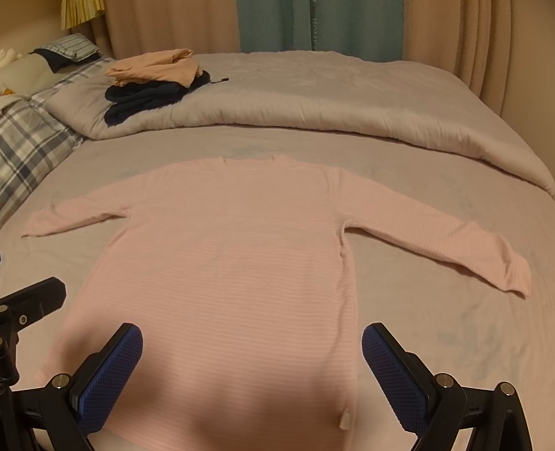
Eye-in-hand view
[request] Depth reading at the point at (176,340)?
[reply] Roughly 23.1 cm.
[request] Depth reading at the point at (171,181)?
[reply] Roughly 42.2 cm.
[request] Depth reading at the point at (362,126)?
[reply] Roughly 50.9 cm.
